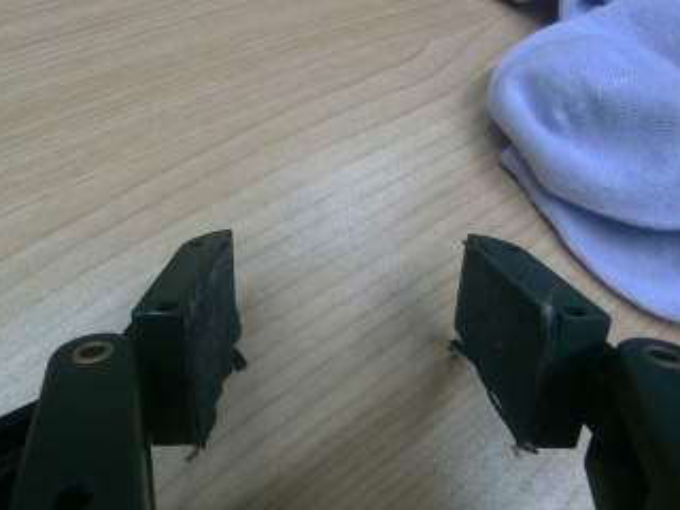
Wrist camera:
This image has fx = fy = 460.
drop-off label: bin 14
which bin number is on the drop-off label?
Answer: Bin 14
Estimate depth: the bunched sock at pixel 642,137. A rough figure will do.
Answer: 134mm
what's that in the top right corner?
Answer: Lavender knit fabric, possibly a sock
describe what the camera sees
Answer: Two black gripper fingers are open over a light wood-grain surface, with a piece of soft purple fabric off to one side.
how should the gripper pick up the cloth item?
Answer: Pinch a raised fold gently
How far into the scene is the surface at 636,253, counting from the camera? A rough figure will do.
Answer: 127mm
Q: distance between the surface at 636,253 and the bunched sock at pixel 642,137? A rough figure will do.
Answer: 34mm
